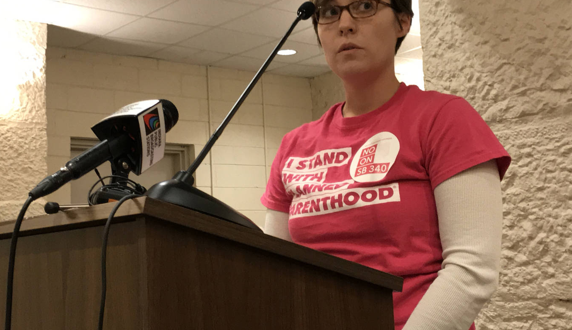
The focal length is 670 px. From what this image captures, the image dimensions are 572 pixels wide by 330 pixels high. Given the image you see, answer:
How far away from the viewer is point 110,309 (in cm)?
63

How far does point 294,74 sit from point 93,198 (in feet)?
20.3

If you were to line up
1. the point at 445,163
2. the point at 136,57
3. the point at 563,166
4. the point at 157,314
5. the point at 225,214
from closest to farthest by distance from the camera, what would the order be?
the point at 157,314
the point at 225,214
the point at 445,163
the point at 563,166
the point at 136,57

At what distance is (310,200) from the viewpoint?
115 cm

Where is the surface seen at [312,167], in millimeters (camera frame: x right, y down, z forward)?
(48, 5, 1208)

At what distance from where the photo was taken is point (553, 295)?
1392mm

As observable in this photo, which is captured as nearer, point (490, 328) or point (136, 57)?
point (490, 328)

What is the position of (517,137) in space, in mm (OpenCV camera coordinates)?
(506, -60, 1456)

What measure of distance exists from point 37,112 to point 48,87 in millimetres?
965

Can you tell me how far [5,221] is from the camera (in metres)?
0.81

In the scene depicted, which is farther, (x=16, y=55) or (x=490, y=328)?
(x=16, y=55)

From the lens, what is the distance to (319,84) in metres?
7.04

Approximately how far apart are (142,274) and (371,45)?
718 millimetres

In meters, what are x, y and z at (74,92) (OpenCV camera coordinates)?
(-1.79, -0.61, 5.63)

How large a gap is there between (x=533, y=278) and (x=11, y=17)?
434 cm

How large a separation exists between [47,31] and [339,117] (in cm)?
437

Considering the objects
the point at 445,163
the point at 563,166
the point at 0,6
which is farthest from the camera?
the point at 0,6

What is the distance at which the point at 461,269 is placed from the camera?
37.1 inches

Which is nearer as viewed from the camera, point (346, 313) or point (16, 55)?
point (346, 313)

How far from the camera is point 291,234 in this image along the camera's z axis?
1218 millimetres

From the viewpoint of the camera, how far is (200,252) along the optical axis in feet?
2.08

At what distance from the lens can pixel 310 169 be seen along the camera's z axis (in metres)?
1.21
